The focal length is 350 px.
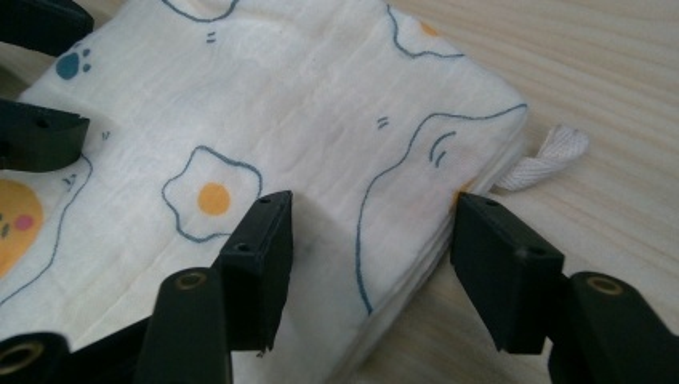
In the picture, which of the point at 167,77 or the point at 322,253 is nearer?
the point at 322,253

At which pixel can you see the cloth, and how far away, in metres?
(321, 96), 0.108 metres

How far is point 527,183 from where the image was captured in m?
0.113

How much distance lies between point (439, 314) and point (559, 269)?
0.050m

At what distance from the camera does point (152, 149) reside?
9.9 centimetres

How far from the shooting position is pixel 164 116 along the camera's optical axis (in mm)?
116

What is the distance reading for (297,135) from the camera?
0.106m

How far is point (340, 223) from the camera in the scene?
98 mm

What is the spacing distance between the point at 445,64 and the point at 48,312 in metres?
0.129

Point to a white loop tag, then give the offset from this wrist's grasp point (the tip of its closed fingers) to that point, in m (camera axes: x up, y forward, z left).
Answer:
(550, 159), offset (0.017, 0.001, -0.060)

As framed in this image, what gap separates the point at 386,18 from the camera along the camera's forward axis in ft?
0.364

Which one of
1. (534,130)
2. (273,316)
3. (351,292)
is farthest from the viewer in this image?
(534,130)

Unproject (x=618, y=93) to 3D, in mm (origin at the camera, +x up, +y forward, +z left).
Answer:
(34, 120, -97)

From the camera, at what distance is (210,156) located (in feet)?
0.311

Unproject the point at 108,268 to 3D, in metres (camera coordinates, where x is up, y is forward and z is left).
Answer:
(-0.020, 0.091, 0.060)

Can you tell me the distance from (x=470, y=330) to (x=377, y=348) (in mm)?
28

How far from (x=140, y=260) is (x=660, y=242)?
0.492 feet

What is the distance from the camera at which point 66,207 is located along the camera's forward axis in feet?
0.344

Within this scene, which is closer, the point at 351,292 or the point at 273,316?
the point at 273,316
